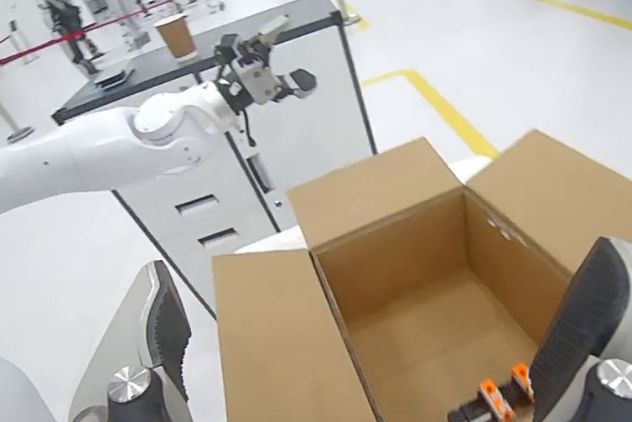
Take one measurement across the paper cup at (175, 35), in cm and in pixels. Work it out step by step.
True span: about 9.7 cm
Edges: (169, 17), (183, 59)
Span in pixels = sqrt((183 - 169)^2 + (59 - 17)^2) = 44 px
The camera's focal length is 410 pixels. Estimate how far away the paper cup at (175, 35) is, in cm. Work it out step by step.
Depth = focal length * true span / span in pixels = 410 * 9.7 / 44 = 90.4 cm
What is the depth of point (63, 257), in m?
2.087
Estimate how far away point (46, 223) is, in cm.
237.5
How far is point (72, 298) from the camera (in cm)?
183.6
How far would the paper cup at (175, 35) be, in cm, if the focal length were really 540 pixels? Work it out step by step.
Depth = focal length * true span / span in pixels = 540 * 9.7 / 44 = 119.0 cm
